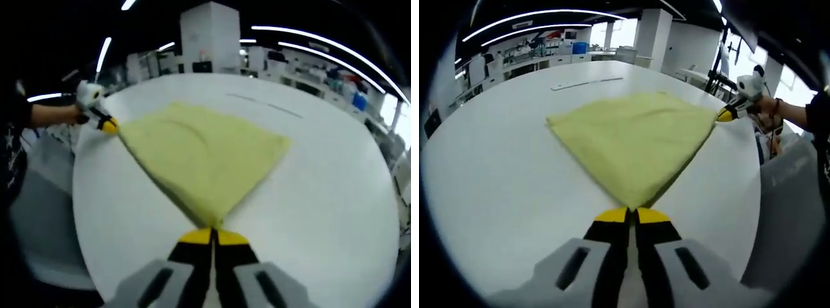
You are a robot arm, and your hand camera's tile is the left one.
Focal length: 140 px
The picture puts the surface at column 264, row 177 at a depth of 0.175 metres.
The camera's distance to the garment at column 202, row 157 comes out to 0.207 metres.
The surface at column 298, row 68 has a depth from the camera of 3.248 metres.
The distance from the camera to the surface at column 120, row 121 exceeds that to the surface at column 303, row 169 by 0.188 metres.
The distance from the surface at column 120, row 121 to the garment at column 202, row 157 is 0.365 metres.
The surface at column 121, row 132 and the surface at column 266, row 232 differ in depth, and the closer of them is the surface at column 266, row 232.
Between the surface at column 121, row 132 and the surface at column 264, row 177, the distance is 0.353 metres.
